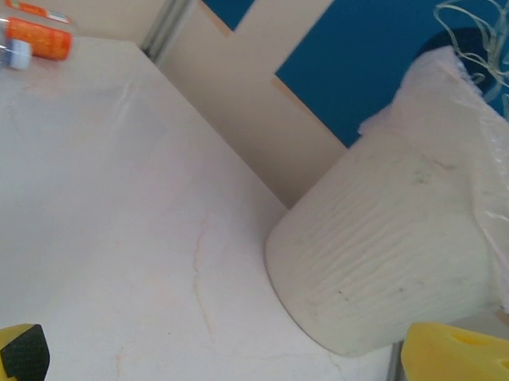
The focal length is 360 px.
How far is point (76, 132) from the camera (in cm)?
43.7
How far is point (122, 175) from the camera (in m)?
0.438
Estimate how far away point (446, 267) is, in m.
0.334
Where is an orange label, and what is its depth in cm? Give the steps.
Pixel: (50, 43)
Edges: (34, 55), (42, 25)
Apparent size = √((42 - 34)² + (55 - 25)²) = 31 px
True size ≈ 3.9 cm
Depth = focal length · true size / apparent size = 360 · 3.9 / 31 = 45.3 cm
